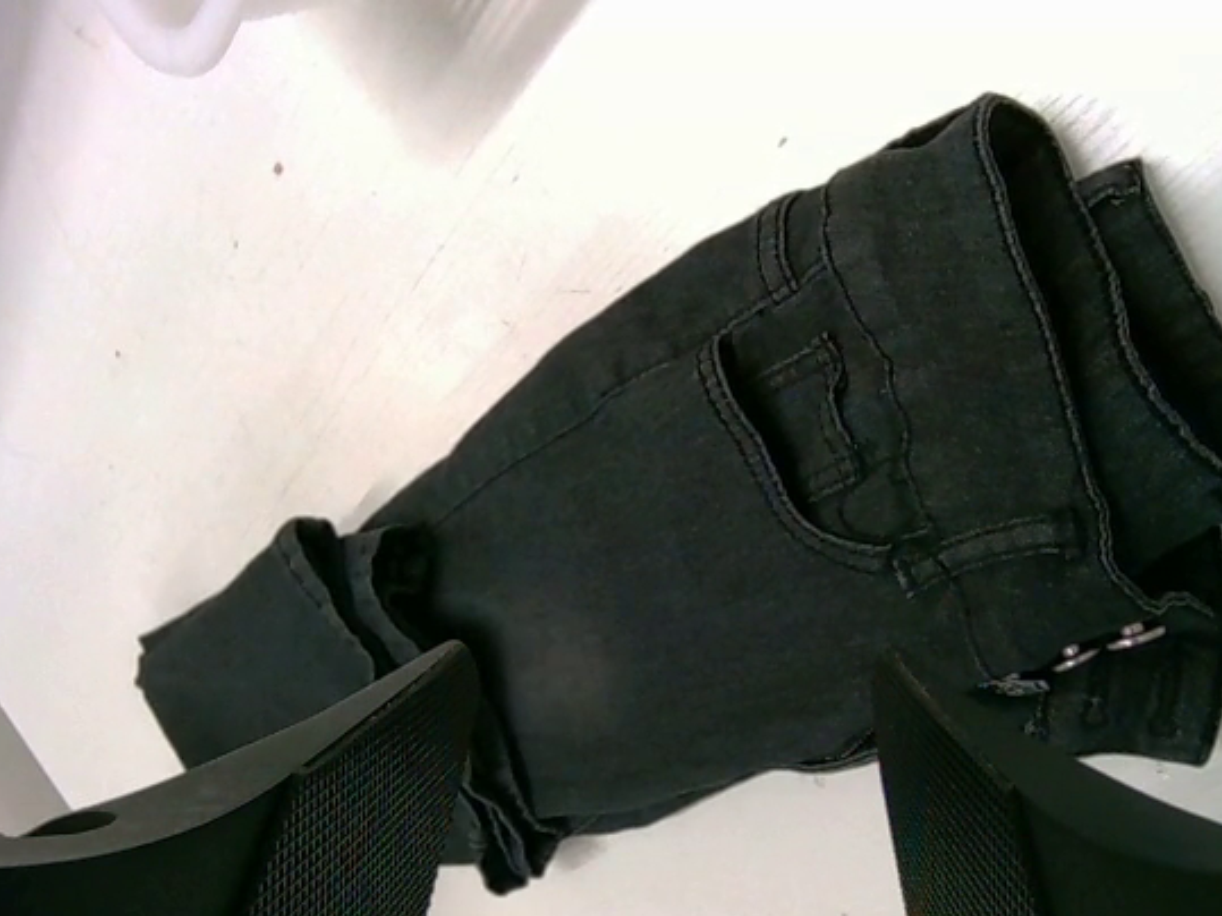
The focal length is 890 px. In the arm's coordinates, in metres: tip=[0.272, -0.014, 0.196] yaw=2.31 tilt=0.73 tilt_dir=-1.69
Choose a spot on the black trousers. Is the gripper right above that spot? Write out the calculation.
Black trousers: at (937, 409)
Spot straight below the gripper: (922, 478)
Error right in the picture ≈ 0.003 m
Error up in the picture ≈ 0.020 m
Picture right, in the arm's axes = (cos(yaw), sin(yaw)) = (cos(2.31), sin(2.31)) = (-0.674, 0.739)
Picture up, in the arm's axes = (-sin(yaw), cos(yaw)) = (-0.739, -0.674)
Move = error right × picture right + error up × picture up = 0.003 × (-0.674, 0.739) + 0.020 × (-0.739, -0.674) = (-0.017, -0.011) m
New position = tip + move = (0.272, -0.014) + (-0.017, -0.011) = (0.255, -0.025) m
Distance to move = √((-0.017)² + (-0.011)²) = 0.02025 m
Lined up (within 0.02 m)? 0.02025 ≥ 0.02, so no
